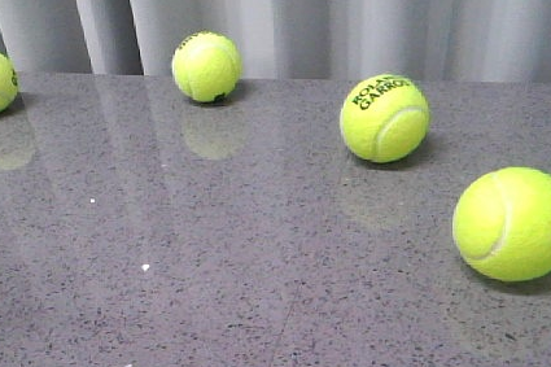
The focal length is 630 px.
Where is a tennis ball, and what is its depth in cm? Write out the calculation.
Location: (515, 226)
Edge pixels: (515, 167), (515, 280)
Size in pixels = 280 - 167 = 113 px
Physical size ~ 6.4 cm
Distance from the camera = focal length * physical size / size in pixels = 630 * 6.4 / 113 = 35.7 cm
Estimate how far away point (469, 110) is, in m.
0.568
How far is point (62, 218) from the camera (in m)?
0.490
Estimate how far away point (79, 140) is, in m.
0.604
